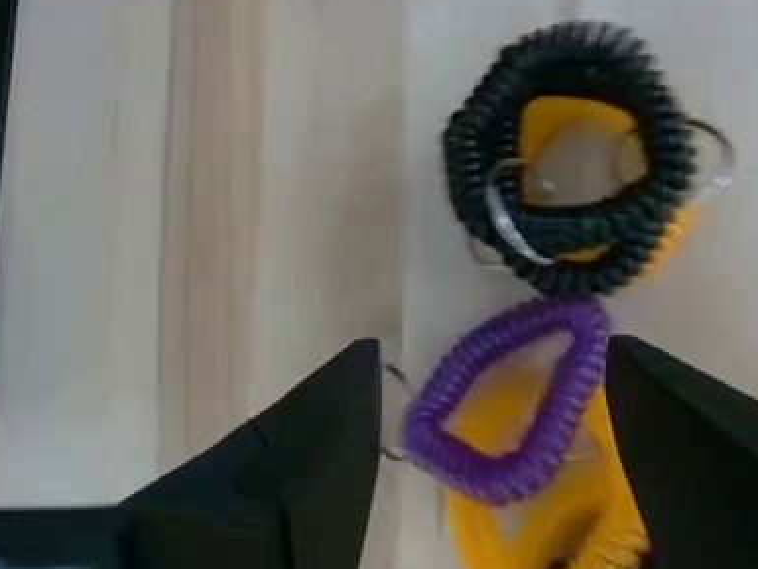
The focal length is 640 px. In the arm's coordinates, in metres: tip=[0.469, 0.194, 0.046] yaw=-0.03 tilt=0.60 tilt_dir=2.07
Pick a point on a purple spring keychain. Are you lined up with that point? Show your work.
Purple spring keychain: pixel (503, 479)
Where the gripper would land if lowered vertically: (544, 370)
Offset right in the image ≈ -0.008 m
Offset up in the image ≈ -0.022 m
Image right, in the arm's axes = (cos(yaw), sin(yaw)) = (cos(-0.03), sin(-0.03)) = (1.000, -0.030)
Image up, in the arm's axes = (-sin(yaw), cos(yaw)) = (0.030, 1.000)
Move = offset right × image right + offset up × image up = -0.008 × (1.000, -0.030) + (-0.022) × (0.030, 1.000) = (-0.009, -0.022) m
New position = tip + move = (0.469, 0.194) + (-0.009, -0.022) = (0.460, 0.172) m
Length of the move = √((-0.009)² + (-0.022)²) = 0.024 m
Lined up (within 0.02 m)? 0.024 ≥ 0.02, so no
